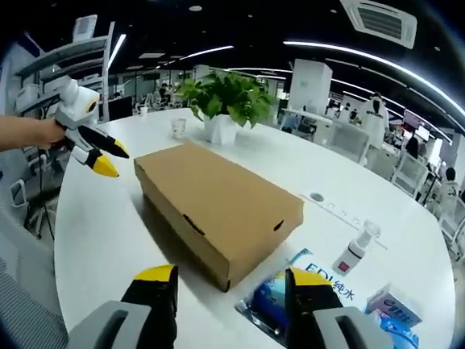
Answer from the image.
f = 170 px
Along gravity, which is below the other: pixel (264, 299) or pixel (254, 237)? pixel (264, 299)
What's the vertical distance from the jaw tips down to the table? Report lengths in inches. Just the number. 4.4
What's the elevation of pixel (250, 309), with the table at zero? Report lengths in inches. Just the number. 0.0
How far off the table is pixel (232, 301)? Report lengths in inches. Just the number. 0.0
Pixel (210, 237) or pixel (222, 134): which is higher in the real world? pixel (210, 237)
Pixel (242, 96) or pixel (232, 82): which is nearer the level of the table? pixel (242, 96)
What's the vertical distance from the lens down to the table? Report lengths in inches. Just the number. 9.0
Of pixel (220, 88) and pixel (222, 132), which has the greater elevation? pixel (220, 88)
